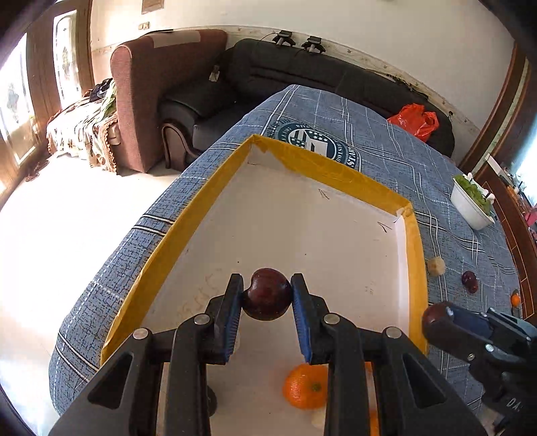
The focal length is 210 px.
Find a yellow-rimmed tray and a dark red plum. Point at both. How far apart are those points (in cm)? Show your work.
Yellow-rimmed tray: pixel (335, 170), depth ≈ 24.3 cm
Dark red plum: pixel (266, 297), depth ≈ 10.4 cm
Difference across the image ≈ 13.7 cm
Depth difference = 24.3 − 10.4 = 13.9 cm
Straight-line distance = √(difference across the image² + depth difference²) = √(13.7² + 13.9²) = 19.5 cm
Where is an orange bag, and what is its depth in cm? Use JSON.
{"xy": [416, 120], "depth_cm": 79.0}
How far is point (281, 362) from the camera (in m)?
0.135
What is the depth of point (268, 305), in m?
0.104
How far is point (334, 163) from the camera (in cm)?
23.7
